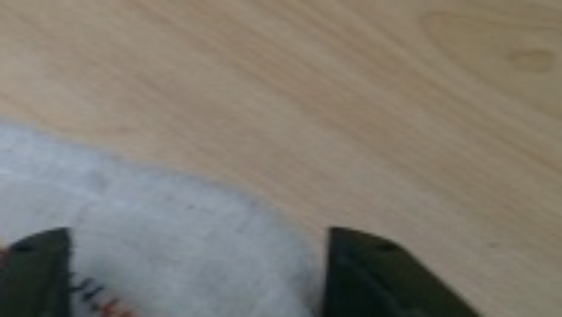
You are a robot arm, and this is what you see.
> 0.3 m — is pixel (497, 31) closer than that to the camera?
Yep
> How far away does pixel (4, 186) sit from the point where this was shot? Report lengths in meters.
Approximately 0.113 m
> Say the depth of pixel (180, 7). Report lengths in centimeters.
Approximately 14.3 cm
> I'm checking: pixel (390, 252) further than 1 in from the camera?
Yep
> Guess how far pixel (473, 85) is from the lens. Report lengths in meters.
Approximately 0.145 m
